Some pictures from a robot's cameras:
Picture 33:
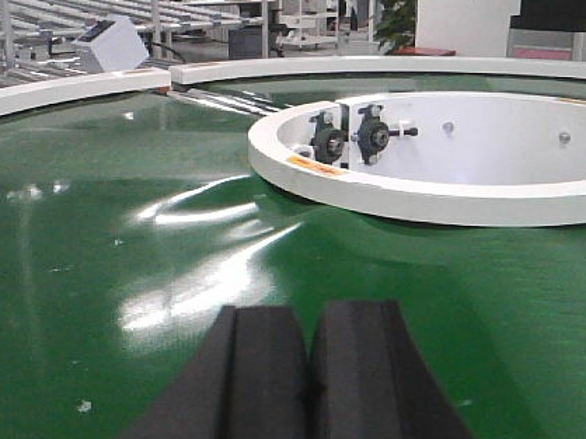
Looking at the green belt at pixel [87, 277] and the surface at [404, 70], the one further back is the surface at [404, 70].
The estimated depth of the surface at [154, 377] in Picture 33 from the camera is 450 mm.
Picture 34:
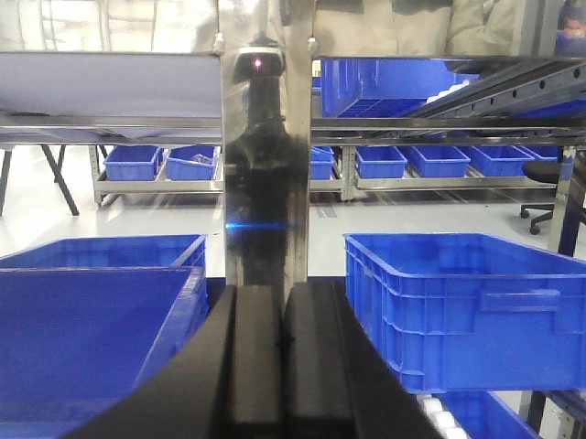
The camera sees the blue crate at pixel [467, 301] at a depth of 581 mm.
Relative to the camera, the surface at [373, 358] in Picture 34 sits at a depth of 87 mm.
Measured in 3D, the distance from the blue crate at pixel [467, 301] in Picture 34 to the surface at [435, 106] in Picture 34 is 264 mm.
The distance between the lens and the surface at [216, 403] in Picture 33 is 95 mm.
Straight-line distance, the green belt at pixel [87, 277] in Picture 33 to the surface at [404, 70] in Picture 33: 1228 mm.
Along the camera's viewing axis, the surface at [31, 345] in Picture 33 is 487 mm out.
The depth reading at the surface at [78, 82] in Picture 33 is 1321 mm.
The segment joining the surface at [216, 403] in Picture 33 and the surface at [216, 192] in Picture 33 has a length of 713 mm.
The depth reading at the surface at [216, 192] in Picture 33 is 801 mm.
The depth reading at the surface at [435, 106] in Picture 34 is 625 mm.
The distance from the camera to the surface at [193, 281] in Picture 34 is 481 mm.
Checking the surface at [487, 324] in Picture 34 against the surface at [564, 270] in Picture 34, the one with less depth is the surface at [487, 324] in Picture 34.
